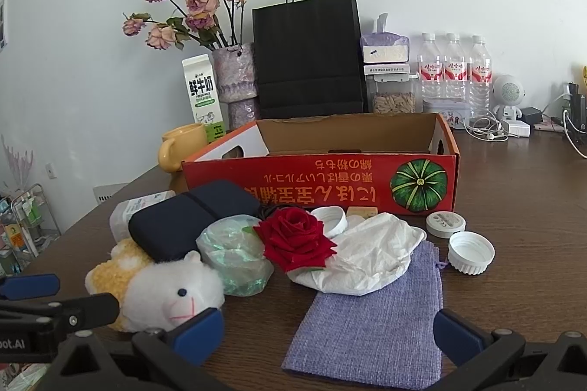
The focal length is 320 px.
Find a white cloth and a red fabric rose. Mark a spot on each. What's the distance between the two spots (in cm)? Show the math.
White cloth: at (373, 251), depth: about 26.4 cm
Red fabric rose: at (293, 237), depth: about 23.5 cm
Difference in the image plane: about 6.3 cm
Depth difference = 26.4 - 23.5 = 2.9 cm
Distance = sqrt(difference in the image plane^2 + depth difference^2) = sqrt(6.3^2 + 2.9^2) = 6.9 cm
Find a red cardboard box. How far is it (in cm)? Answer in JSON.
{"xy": [397, 163], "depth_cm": 31.2}
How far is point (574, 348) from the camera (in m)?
0.068
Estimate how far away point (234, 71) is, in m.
0.705
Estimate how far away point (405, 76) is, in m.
0.622
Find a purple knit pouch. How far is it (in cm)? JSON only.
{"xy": [375, 339], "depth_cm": 20.4}
